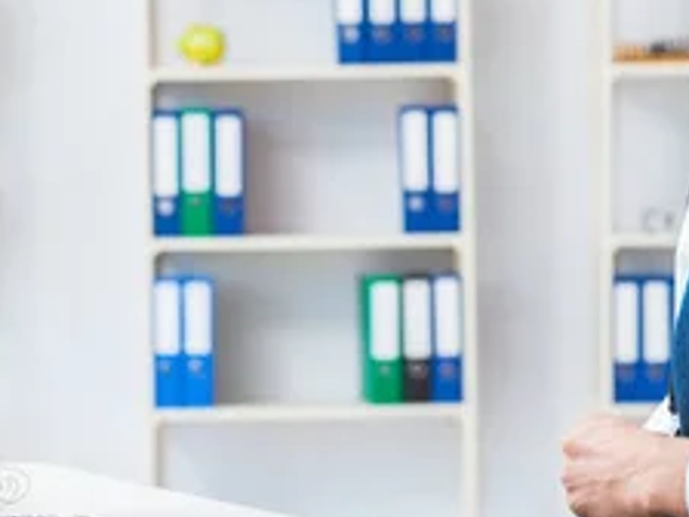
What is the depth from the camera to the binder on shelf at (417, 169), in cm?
534.0
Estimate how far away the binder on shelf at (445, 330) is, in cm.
534.0
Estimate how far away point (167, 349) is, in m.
5.31
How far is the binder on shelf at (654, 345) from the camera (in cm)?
535.2
